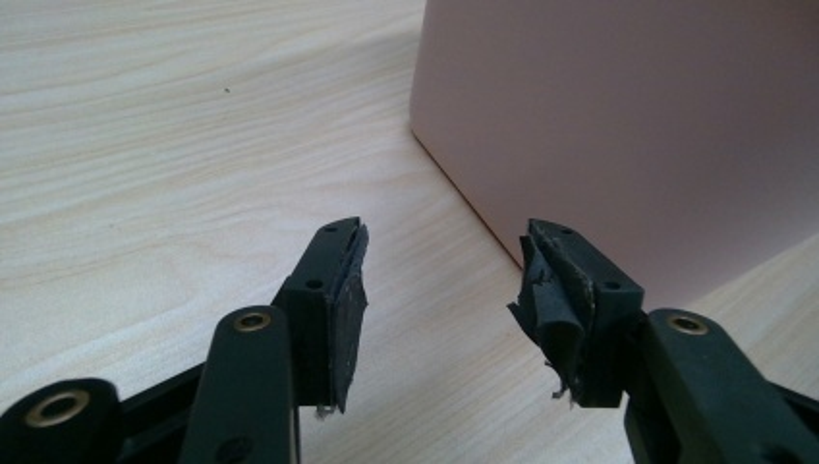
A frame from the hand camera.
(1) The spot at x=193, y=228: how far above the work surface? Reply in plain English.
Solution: It's 0.0 cm up.
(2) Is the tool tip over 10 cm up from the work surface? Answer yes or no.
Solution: no
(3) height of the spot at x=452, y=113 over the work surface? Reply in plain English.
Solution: Its height is 3.3 cm.
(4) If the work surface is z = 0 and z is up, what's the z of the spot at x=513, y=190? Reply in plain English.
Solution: Its height is 2.8 cm.
